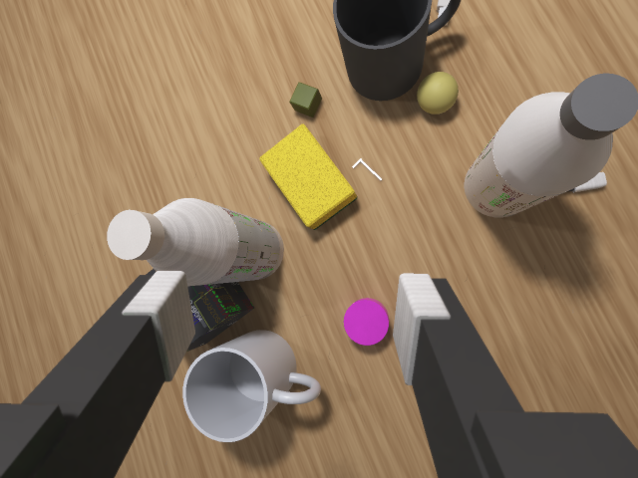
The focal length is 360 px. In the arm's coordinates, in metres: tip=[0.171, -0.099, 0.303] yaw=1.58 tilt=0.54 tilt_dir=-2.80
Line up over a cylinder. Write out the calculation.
Cylinder: at (366, 322)
Spot straight below the gripper: (362, 279)
Error right in the image ≈ 0.007 m
Error up in the image ≈ -0.041 m
Image right, in the arm's axes = (cos(yaw), sin(yaw)) = (cos(1.58), sin(1.58)) = (-0.009, 1.000)
Image up, in the arm's axes = (-sin(yaw), cos(yaw)) = (-1.000, -0.009)
Move = error right × image right + error up × image up = 0.007 × (-0.009, 1.000) + (-0.041) × (-1.000, -0.009) = (0.041, 0.007) m
Goal = tip + move = (0.171, -0.099) + (0.041, 0.007) = (0.212, -0.092) m
Distance to move = √(0.041² + 0.007²) = 0.042 m
Lined up already (within 0.02 m)? 0.042 ≥ 0.02, so no
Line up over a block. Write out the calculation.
Block: at (305, 100)
Spot straight below the gripper: (362, 279)
Error right in the image ≈ -0.058 m
Error up in the image ≈ 0.192 m
Image right, in the arm's axes = (cos(yaw), sin(yaw)) = (cos(1.58), sin(1.58)) = (-0.009, 1.000)
Image up, in the arm's axes = (-sin(yaw), cos(yaw)) = (-1.000, -0.009)
Move = error right × image right + error up × image up = -0.058 × (-0.009, 1.000) + 0.192 × (-1.000, -0.009) = (-0.191, -0.060) m
Goal = tip + move = (0.171, -0.099) + (-0.191, -0.060) = (-0.020, -0.159) m
Distance to move = √((-0.191)² + (-0.060)²) = 0.200 m
Lined up already (within 0.02 m)? 0.200 ≥ 0.02, so no
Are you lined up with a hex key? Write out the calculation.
Hex key: at (367, 167)
Spot straight below the gripper: (362, 279)
Error right in the image ≈ 0.006 m
Error up in the image ≈ 0.120 m
Image right, in the arm's axes = (cos(yaw), sin(yaw)) = (cos(1.58), sin(1.58)) = (-0.009, 1.000)
Image up, in the arm's axes = (-sin(yaw), cos(yaw)) = (-1.000, -0.009)
Move = error right × image right + error up × image up = 0.006 × (-0.009, 1.000) + 0.120 × (-1.000, -0.009) = (-0.120, 0.005) m
Goal = tip + move = (0.171, -0.099) + (-0.120, 0.005) = (0.051, -0.094) m
Distance to move = √((-0.120)² + 0.005²) = 0.120 m
Lined up (within 0.02 m)? 0.120 ≥ 0.02, so no
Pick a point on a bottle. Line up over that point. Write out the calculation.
Bottle: at (198, 242)
Spot straight below the gripper: (362, 279)
Error right in the image ≈ -0.099 m
Error up in the image ≈ 0.029 m
Image right, in the arm's axes = (cos(yaw), sin(yaw)) = (cos(1.58), sin(1.58)) = (-0.009, 1.000)
Image up, in the arm's axes = (-sin(yaw), cos(yaw)) = (-1.000, -0.009)
Move = error right × image right + error up × image up = -0.099 × (-0.009, 1.000) + 0.029 × (-1.000, -0.009) = (-0.028, -0.099) m
Goal = tip + move = (0.171, -0.099) + (-0.028, -0.099) = (0.143, -0.198) m
Distance to move = √((-0.028)² + (-0.099)²) = 0.103 m
Lined up already (within 0.02 m)? 0.103 ≥ 0.02, so no
